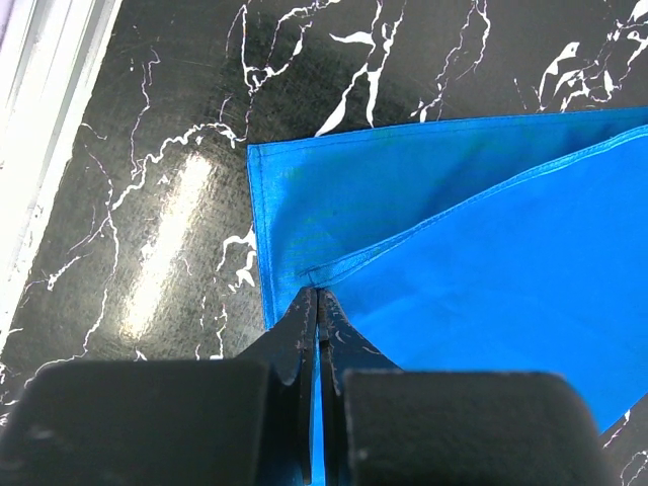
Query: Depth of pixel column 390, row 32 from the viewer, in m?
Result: 0.207 meters, roughly.
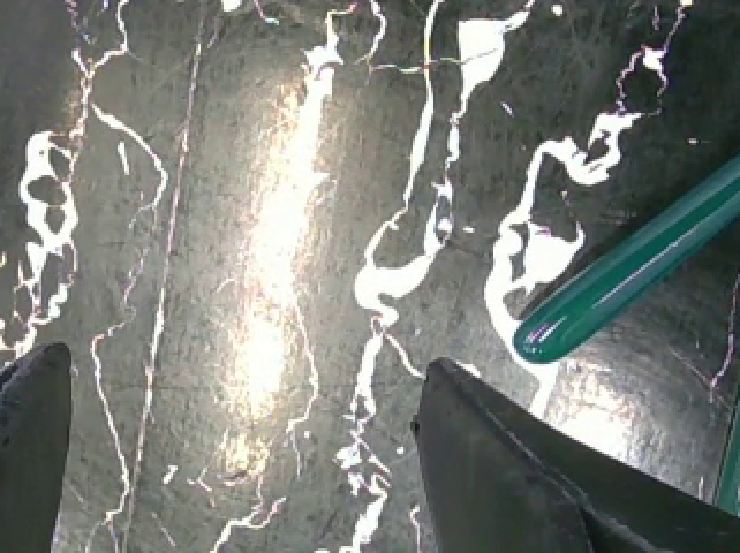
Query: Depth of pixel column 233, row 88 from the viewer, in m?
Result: 0.285 meters, roughly.
